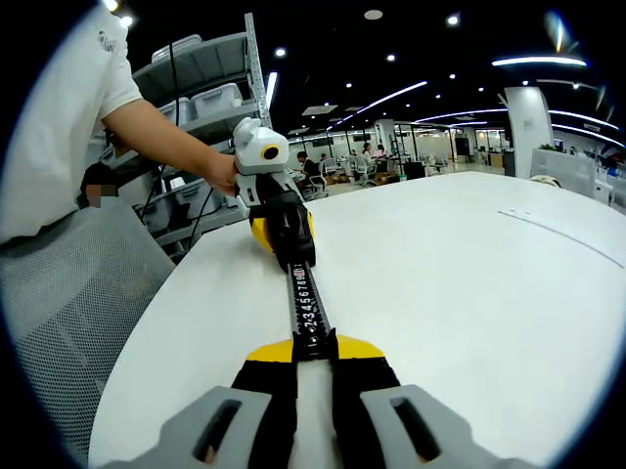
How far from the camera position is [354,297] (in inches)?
6.64

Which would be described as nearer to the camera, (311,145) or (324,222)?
(324,222)

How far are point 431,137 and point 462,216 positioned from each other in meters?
6.397

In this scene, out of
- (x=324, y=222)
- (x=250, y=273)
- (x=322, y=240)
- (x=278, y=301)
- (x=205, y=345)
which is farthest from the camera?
(x=324, y=222)

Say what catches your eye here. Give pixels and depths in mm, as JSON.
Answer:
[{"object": "numbered strip", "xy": [305, 303], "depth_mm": 154}, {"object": "case", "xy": [289, 232], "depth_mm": 222}]

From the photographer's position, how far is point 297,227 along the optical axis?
8.84 inches

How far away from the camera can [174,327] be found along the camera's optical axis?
16.3 centimetres

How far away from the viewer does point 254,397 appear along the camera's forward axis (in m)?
0.053

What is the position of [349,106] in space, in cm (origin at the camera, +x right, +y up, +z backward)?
(94.1, 382.3, -491.3)

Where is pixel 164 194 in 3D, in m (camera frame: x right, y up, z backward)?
(-1.001, 0.313, -1.079)

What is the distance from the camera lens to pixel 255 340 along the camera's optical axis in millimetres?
140

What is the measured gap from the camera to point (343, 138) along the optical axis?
5.502 metres

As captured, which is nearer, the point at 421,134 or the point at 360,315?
the point at 360,315

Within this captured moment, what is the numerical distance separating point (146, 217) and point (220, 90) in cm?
97.7

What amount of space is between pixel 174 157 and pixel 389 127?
6.289 m

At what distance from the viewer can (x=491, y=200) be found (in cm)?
32.7

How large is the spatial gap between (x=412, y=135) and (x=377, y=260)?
6.239 meters

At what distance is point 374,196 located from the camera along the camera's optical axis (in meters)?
0.523
